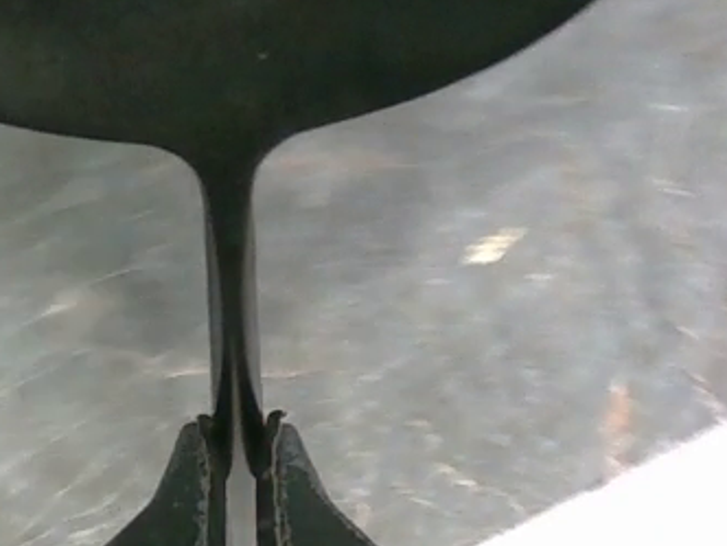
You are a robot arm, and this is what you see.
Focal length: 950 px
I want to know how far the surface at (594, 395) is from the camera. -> 0.275 m
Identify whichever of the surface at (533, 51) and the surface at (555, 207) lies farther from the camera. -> the surface at (555, 207)
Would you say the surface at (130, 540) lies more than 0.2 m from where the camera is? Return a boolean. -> false
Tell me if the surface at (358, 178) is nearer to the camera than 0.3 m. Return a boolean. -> true
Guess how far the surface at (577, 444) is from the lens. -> 0.292 m
